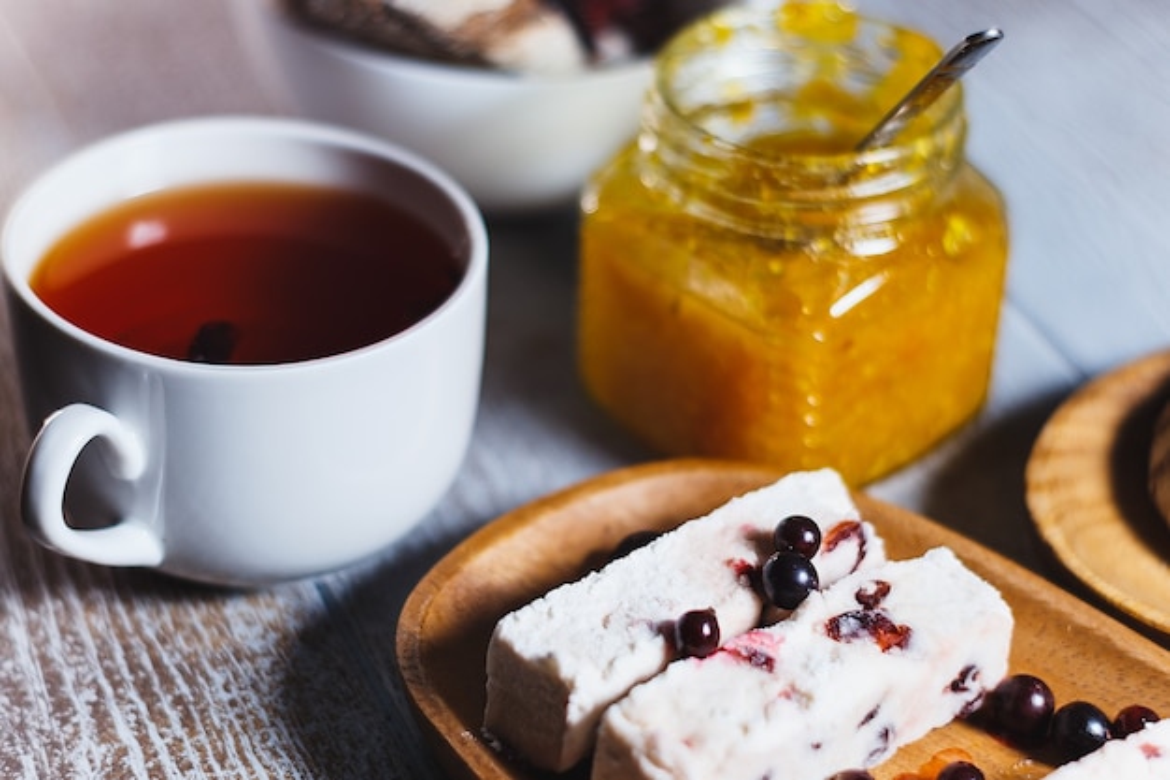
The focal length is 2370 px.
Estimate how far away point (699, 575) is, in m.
0.398
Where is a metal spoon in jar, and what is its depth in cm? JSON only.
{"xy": [931, 86], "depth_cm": 43.8}
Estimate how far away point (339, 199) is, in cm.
45.6
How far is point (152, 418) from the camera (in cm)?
39.7
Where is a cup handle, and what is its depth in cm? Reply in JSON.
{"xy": [55, 481], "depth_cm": 39.0}
